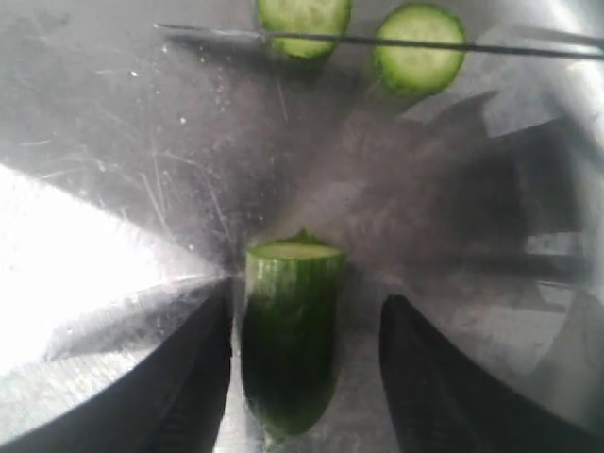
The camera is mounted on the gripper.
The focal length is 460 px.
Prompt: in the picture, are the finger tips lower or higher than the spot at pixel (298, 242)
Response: The finger tips are lower in the picture.

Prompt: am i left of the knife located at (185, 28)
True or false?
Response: False

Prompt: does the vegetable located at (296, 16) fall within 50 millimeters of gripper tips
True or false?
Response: False

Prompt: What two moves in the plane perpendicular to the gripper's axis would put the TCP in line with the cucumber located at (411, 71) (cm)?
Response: In the gripper frame, pointing the fingers straight at the cucumber located at (411, 71) calls for a shift of 2.8 centimeters to the right and 6.2 centimeters up.

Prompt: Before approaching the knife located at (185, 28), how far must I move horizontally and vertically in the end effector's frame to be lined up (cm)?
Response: To center the knife located at (185, 28) on the tool axis, the gripper moves 3.2 centimeters to the left and 7.2 centimeters up.

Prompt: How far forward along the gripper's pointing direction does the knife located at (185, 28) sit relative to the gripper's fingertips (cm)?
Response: Roughly 2.9 centimeters.

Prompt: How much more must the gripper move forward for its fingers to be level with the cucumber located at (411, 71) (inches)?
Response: 1.0 inches ahead.

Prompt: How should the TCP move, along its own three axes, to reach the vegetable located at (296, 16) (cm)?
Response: Shift 0.3 centimeters to the left, 7.5 centimeters up and 3.0 centimeters forward.

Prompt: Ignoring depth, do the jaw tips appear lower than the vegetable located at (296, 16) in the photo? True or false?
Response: True.

